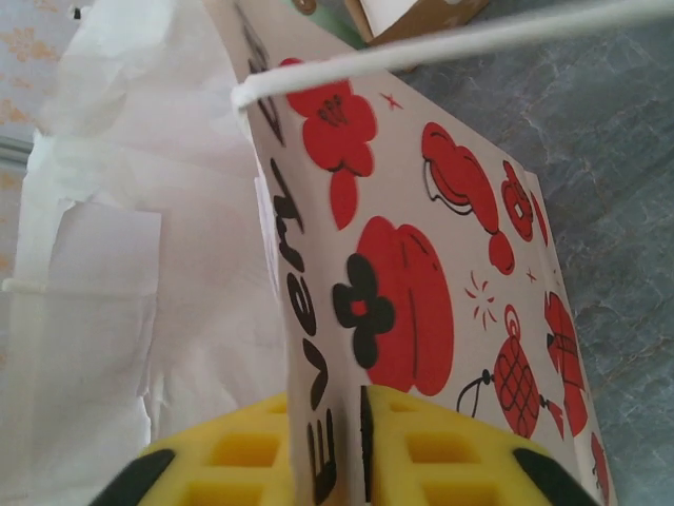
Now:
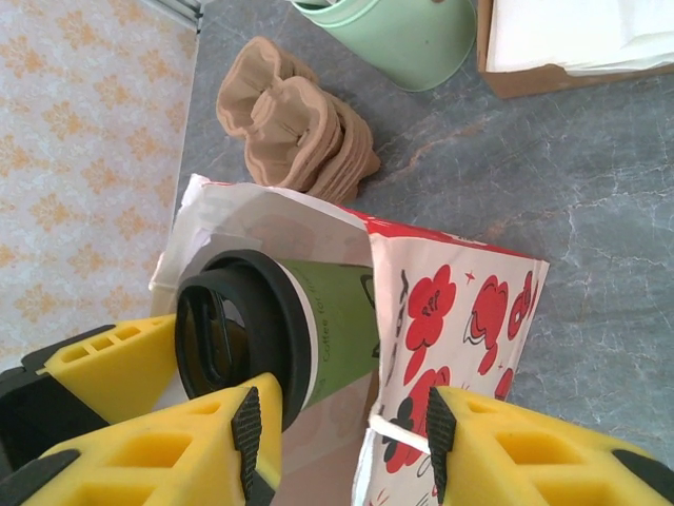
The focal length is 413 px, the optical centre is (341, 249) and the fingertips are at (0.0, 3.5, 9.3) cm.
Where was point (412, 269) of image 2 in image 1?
[262, 32]
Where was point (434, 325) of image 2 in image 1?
[354, 145]
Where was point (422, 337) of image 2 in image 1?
[338, 156]
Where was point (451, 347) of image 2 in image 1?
[408, 196]
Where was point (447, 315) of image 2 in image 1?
[373, 141]
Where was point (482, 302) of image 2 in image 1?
[437, 152]
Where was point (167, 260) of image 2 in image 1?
[25, 252]
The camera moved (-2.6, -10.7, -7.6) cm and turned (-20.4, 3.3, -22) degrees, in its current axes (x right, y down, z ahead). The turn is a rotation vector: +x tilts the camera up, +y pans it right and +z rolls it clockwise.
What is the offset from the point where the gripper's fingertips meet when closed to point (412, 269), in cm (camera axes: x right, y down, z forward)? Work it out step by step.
In image 1: (262, 32)
Lens distortion: small
Without the rotation = (262, 32) rotated by (20.4, -3.3, 22) degrees = (359, -238)
Parallax in y = -238 - 269 = -507 px
Pixels from centre = -238 - 249 = -487 px
Depth = (focal length × move down - pixels from centre × move ahead) / parallax = (413 × (-10.7) - (-487) × (-7.6)) / (-507) = (-4419.1 - 3701.2) / (-507) = -8120.3 / (-507) = 16.0 cm
Right of the camera = (x - centre x) × depth / focal length = (412 - 341) × 16.0 / 413 = 2.8 cm
Down from the camera = (y - centre y) × depth / focal length = (269 - 249) × 16.0 / 413 = 0.8 cm
Offset = (right, down, depth) - fingertips = (2.8, 0.8, 16.0) - (0.0, 3.5, 9.3) = (2.8, -2.7, 6.7) cm
Between the fingers? no
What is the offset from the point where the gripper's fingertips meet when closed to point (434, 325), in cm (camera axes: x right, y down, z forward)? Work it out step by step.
In image 1: (354, 145)
Lens distortion: small
Without the rotation = (354, 145) rotated by (20.4, -3.3, 22) degrees = (406, -20)
Parallax in y = -20 - 325 = -345 px
Pixels from centre = -20 - 249 = -269 px
Depth = (focal length × move down - pixels from centre × move ahead) / parallax = (413 × (-10.7) - (-269) × (-7.6)) / (-345) = (-4419.1 - 2044.4) / (-345) = -6463.5 / (-345) = 18.7 cm
Right of the camera = (x - centre x) × depth / focal length = (434 - 341) × 18.7 / 413 = 4.2 cm
Down from the camera = (y - centre y) × depth / focal length = (325 - 249) × 18.7 / 413 = 3.4 cm
Offset = (right, down, depth) - fingertips = (4.2, 3.4, 18.7) - (0.0, 3.5, 9.3) = (4.2, -0.1, 9.4) cm
Between the fingers? no
